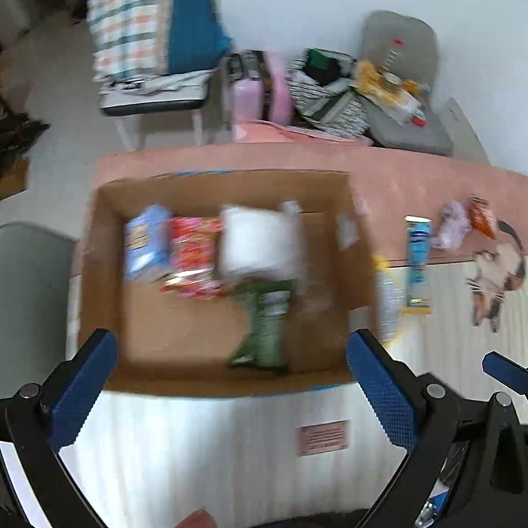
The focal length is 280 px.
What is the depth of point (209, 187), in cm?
36.7
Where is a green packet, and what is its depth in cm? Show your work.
Position in the image: (264, 299)
Edges: (258, 368), (265, 280)
Size in pixels = sqrt((265 - 258)**2 + (368 - 280)**2) = 88 px
Real size ~ 11.2 cm
Distance from the camera = focal length * real size / size in pixels = 280 * 11.2 / 88 = 35.6 cm
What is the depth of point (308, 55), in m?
0.94
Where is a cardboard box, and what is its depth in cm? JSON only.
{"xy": [175, 342], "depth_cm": 37.3}
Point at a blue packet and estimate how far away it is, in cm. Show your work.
Position in the image: (147, 233)
Edges: (145, 280), (149, 206)
Size in pixels = sqrt((149 - 145)**2 + (280 - 206)**2) = 74 px
Real size ~ 10.6 cm
Distance from the camera = focal length * real size / size in pixels = 280 * 10.6 / 74 = 40.1 cm
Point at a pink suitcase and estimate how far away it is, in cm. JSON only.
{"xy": [254, 82], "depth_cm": 87.7}
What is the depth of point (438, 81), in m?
0.86
